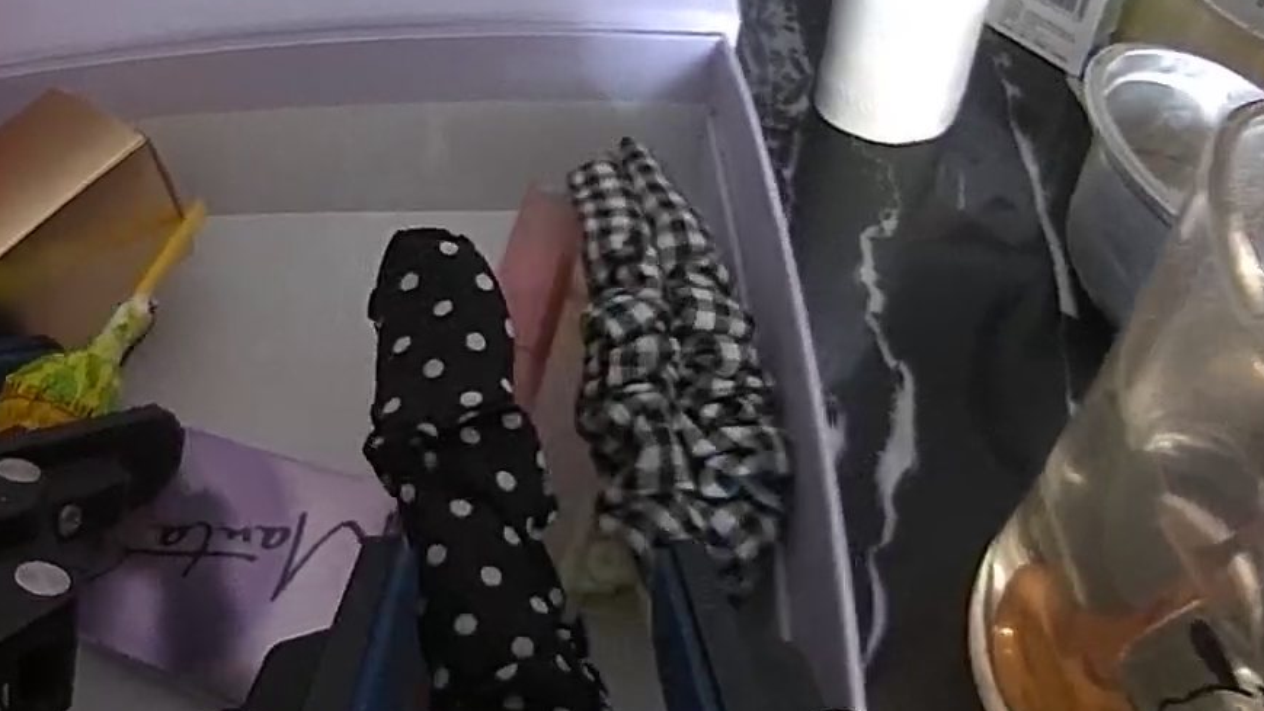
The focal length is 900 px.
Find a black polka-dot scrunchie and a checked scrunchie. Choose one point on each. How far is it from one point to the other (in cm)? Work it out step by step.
Black polka-dot scrunchie: at (479, 499), depth ≈ 12.9 cm
Checked scrunchie: at (669, 368), depth ≈ 14.2 cm
Gap across the image ≈ 3.5 cm
Depth gap = 14.2 − 12.9 = 1.3 cm
Straight-line distance = √(gap across the image² + depth gap²) = √(3.5² + 1.3²) = 3.7 cm
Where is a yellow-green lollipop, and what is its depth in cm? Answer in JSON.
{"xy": [57, 390], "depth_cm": 14.6}
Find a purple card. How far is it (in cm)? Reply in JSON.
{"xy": [246, 557], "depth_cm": 15.5}
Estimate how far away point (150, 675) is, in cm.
15.6
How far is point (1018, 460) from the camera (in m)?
0.185
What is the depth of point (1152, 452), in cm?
9.3
